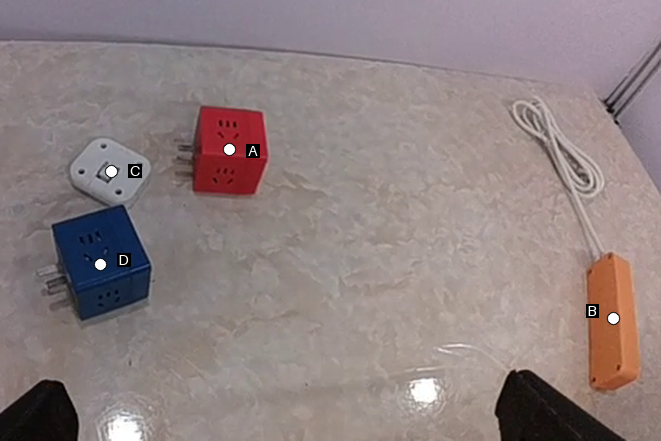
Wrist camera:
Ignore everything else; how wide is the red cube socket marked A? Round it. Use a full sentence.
For the red cube socket marked A, the width is 6cm.

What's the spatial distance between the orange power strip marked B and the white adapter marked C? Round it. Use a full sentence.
Measured point to point, the orange power strip marked B and the white adapter marked C are 54cm apart.

